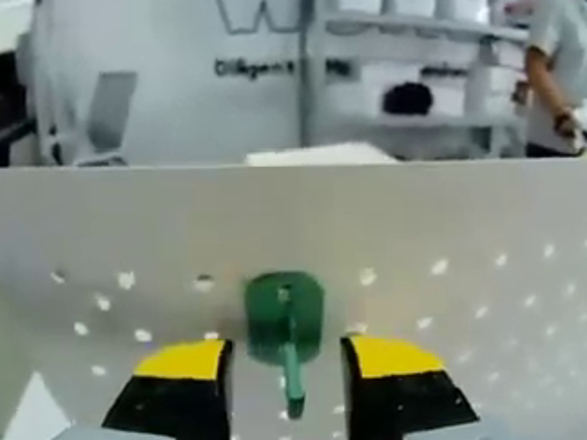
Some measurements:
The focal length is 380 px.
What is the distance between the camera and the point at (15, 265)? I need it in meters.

0.11

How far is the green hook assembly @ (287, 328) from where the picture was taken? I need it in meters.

0.13

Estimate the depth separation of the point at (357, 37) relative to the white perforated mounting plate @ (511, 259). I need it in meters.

2.22

